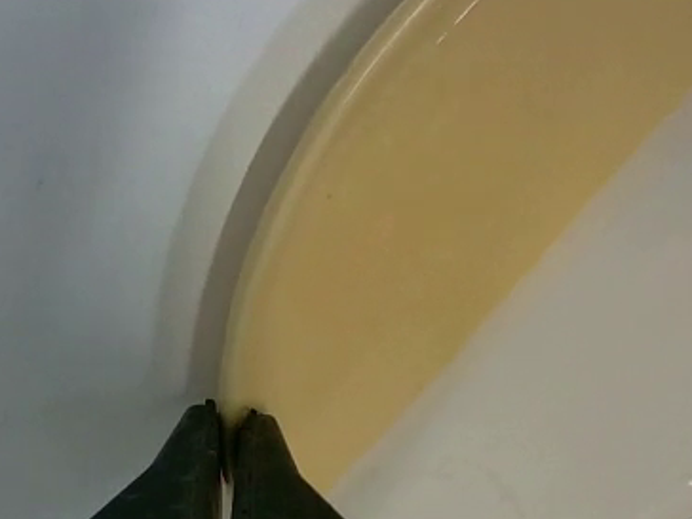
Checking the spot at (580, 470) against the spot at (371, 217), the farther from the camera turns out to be the spot at (580, 470).
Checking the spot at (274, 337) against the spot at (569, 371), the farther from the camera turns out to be the spot at (569, 371).
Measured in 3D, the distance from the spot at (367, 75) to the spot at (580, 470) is 5.3 inches.
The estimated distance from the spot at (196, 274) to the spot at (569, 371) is 4.0 inches.
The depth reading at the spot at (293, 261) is 5.5 inches.
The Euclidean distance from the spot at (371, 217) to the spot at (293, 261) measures 0.7 inches.
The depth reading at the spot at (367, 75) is 5.1 inches.
